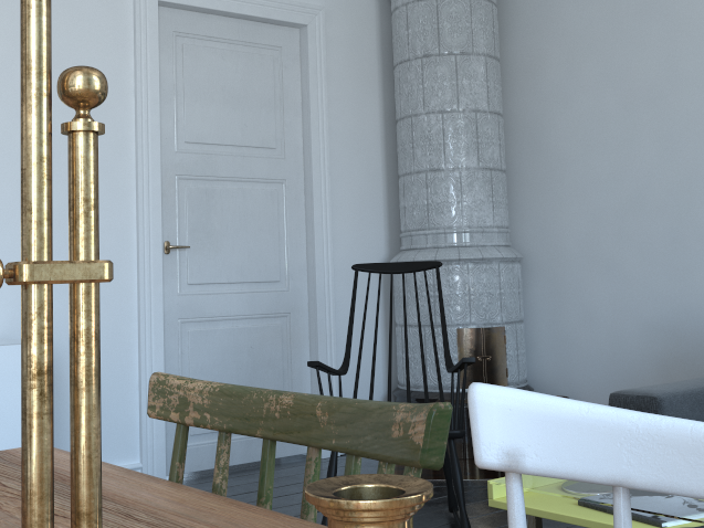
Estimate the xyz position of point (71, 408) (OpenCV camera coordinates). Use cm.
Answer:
(-10, 5, 36)

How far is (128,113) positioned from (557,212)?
235 cm

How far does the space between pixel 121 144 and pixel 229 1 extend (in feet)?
3.28

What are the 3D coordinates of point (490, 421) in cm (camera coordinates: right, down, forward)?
(10, 12, 74)

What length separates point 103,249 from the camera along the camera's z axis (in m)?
4.53

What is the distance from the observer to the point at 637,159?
16.2 feet

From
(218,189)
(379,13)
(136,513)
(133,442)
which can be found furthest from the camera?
(379,13)

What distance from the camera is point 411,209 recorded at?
533 cm

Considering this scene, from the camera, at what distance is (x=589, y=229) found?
5183 millimetres

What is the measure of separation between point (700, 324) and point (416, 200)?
1.56 metres

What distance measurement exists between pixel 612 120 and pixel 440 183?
948 millimetres

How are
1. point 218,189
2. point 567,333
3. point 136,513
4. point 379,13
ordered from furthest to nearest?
point 379,13 → point 567,333 → point 218,189 → point 136,513

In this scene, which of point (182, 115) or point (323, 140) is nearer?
point (182, 115)

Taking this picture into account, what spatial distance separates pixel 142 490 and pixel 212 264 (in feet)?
13.1

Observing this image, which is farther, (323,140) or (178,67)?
(323,140)

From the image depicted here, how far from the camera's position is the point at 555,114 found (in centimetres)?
533

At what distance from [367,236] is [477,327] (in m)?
0.85

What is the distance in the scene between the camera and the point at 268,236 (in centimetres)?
518

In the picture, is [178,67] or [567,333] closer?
[178,67]

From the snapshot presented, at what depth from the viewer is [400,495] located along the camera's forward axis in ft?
0.79

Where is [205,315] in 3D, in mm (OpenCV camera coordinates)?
(-742, 256, 4922)

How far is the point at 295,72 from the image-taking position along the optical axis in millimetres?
5331

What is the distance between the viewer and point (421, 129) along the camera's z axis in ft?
17.3
